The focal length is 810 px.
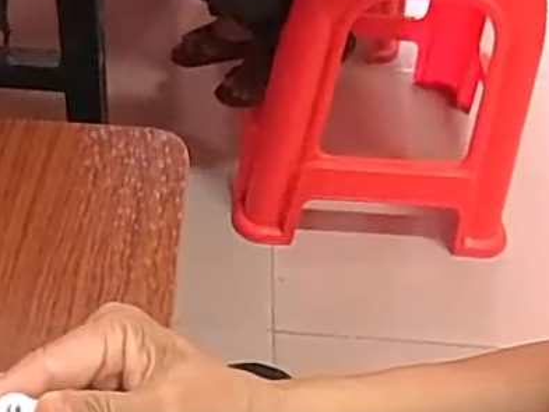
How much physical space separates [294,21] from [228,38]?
0.763ft

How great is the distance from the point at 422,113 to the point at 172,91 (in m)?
0.45

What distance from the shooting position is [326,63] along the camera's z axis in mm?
1008

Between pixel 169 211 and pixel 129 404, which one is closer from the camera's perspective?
pixel 129 404

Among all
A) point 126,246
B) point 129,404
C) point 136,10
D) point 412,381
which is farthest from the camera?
point 136,10

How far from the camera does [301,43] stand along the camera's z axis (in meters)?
1.00

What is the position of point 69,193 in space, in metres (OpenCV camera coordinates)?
(-0.127, -0.008, 0.493)

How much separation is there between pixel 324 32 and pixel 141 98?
1.560ft

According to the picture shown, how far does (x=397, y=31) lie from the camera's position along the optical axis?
1.35m

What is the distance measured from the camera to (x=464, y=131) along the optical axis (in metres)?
1.42

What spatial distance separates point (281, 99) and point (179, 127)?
1.134 ft

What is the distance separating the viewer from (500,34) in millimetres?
1001

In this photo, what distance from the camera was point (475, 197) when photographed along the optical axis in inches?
44.74

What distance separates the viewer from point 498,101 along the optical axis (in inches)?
41.60

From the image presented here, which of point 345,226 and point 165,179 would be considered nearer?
point 165,179

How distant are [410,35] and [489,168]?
344mm

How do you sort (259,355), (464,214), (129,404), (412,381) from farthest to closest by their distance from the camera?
1. (464,214)
2. (259,355)
3. (412,381)
4. (129,404)

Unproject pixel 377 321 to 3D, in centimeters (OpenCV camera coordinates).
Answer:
(13.5, 15.2, 109.3)

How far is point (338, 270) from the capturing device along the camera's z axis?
1.16 metres

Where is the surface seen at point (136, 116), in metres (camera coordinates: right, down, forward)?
(-0.234, -0.151, 1.348)

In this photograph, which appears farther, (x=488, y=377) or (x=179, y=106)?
(x=179, y=106)

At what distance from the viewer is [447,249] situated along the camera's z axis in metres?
1.21

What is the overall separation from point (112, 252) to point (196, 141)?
3.017 ft
